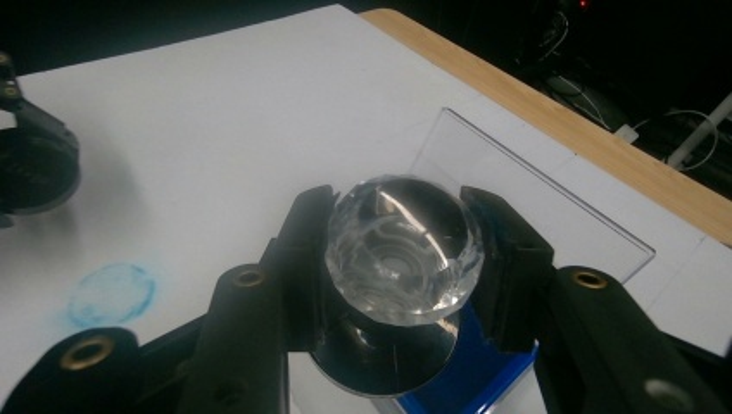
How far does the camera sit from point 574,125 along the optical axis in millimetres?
424

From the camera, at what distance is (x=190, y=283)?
0.800 feet

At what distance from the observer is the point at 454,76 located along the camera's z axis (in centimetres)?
47.0

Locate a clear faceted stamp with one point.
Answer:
[401, 250]

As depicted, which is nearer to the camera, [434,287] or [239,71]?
[434,287]

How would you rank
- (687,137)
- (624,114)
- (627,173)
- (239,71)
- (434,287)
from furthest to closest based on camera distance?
(624,114) > (687,137) > (239,71) > (627,173) > (434,287)

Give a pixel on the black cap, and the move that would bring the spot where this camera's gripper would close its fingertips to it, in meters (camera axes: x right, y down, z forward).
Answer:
(26, 163), offset (-0.207, -0.032, 0.106)

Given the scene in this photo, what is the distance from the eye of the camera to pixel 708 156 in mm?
1306

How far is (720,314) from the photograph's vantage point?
259mm

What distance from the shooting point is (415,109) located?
0.39 metres

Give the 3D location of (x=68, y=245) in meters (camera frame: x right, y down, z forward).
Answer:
(-0.204, 0.027, 0.255)

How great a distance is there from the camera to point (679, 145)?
1384mm

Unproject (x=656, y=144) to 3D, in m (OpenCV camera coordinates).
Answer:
(1.150, -0.247, 1.467)

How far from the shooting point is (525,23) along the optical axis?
4.629 ft

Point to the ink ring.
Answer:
[111, 292]

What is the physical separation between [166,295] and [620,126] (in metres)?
1.83

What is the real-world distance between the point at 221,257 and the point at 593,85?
1.92m

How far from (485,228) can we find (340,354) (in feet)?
0.15

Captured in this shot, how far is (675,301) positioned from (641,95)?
1.61m

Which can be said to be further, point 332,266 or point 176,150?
point 176,150
